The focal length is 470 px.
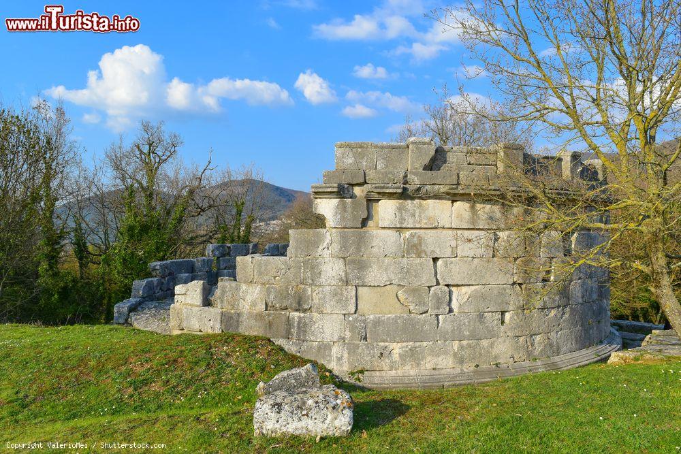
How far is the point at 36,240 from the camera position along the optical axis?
670 inches

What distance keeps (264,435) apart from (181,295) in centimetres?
485

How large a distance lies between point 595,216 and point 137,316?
31.5 feet

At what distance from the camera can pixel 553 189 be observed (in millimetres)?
8055

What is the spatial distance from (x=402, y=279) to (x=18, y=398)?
19.6 ft

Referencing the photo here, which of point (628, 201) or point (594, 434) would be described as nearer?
point (594, 434)

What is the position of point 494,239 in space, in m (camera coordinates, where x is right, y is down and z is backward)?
(2.61, 0.22, -7.98)

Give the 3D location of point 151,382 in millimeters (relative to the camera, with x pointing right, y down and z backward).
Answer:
(-2855, 2345, -7094)

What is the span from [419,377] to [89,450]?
4.66 m

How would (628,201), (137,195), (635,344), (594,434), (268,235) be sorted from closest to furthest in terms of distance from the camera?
(594,434)
(628,201)
(635,344)
(137,195)
(268,235)

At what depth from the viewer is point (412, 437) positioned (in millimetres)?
5312

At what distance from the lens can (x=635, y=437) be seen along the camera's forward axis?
508cm

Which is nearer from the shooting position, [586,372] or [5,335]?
[586,372]

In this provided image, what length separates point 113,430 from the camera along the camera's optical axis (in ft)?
18.7

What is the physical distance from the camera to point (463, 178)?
7.77 meters

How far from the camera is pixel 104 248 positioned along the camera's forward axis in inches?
946

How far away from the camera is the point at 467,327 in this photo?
783 centimetres

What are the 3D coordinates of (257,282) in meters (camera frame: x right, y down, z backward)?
(-1.48, 1.00, -8.41)

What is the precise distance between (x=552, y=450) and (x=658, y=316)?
1592cm

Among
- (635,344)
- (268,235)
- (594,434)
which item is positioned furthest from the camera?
(268,235)

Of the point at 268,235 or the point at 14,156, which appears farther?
the point at 268,235

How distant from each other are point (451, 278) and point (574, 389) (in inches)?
92.9

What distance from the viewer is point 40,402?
6.71 meters
